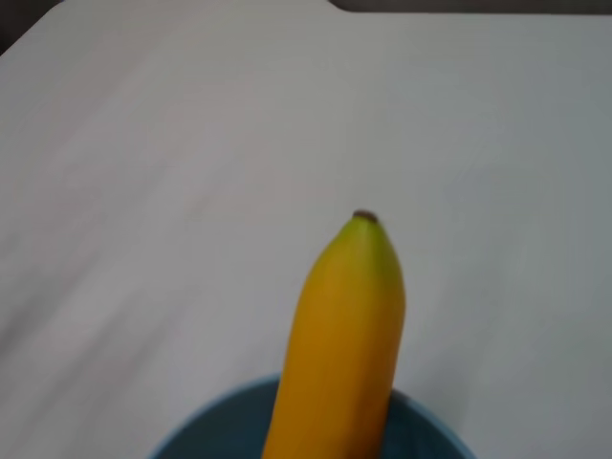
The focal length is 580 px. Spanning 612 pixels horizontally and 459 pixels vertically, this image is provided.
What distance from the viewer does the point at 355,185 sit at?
0.398m

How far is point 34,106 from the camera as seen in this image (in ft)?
2.026

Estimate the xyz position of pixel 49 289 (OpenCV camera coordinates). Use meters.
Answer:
(-0.196, 0.043, 0.435)

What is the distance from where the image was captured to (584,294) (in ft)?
0.987

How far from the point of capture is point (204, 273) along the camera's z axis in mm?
394

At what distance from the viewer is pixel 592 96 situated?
37.9 centimetres

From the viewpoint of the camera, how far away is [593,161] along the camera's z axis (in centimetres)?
34.8

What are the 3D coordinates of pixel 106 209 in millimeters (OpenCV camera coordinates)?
(-166, -17, 470)

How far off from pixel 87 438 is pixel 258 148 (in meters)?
0.236

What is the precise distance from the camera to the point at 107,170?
1.653 feet

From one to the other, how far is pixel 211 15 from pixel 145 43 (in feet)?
0.253

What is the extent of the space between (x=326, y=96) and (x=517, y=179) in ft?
0.581

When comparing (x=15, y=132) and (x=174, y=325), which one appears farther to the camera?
(x=15, y=132)

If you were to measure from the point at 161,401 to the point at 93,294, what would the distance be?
0.374 ft

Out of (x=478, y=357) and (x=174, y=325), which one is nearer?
(x=478, y=357)

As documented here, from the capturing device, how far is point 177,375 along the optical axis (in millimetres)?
351
